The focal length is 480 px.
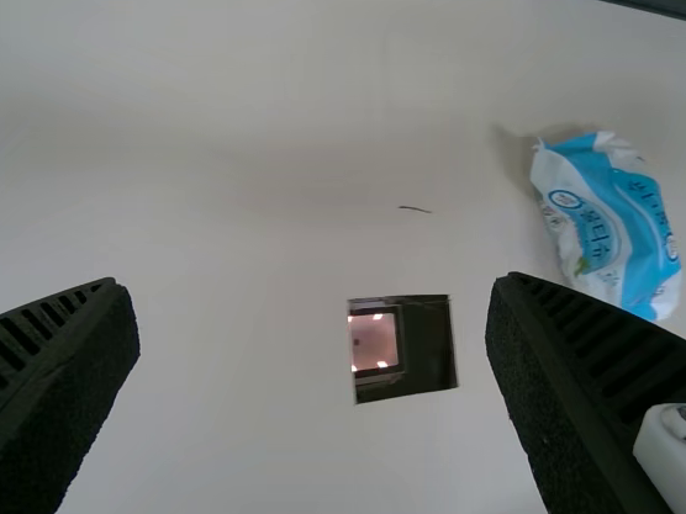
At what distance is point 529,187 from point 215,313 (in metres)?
0.242

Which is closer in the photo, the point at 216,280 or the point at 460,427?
the point at 216,280

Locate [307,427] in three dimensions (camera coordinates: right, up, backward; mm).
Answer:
(-20, -95, -270)

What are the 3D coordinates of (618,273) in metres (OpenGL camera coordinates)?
(0.172, -0.010, -0.297)

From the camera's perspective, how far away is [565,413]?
75 mm

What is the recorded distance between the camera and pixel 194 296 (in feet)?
0.851

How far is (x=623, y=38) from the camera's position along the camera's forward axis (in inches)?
16.61

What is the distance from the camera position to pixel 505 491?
0.308 meters

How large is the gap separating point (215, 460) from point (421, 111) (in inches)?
9.92

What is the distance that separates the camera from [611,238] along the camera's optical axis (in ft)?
0.994

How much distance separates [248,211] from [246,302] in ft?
0.172

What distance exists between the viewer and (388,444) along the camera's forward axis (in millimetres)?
285

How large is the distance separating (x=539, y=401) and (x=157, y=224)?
0.223 m

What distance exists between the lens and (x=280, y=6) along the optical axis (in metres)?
0.305

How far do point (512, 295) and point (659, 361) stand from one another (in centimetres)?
3.1

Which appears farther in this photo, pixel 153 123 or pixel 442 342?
pixel 442 342

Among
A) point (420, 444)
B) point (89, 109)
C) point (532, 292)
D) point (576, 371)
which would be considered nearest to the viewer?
point (576, 371)

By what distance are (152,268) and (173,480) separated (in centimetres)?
10.8

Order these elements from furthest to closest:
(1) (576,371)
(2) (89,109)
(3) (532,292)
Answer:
(2) (89,109) > (3) (532,292) > (1) (576,371)

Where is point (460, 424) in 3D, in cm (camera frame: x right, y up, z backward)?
(7.4, -10.6, -30.4)

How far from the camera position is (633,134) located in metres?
0.406

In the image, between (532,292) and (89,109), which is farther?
(89,109)

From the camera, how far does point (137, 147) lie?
0.261 meters
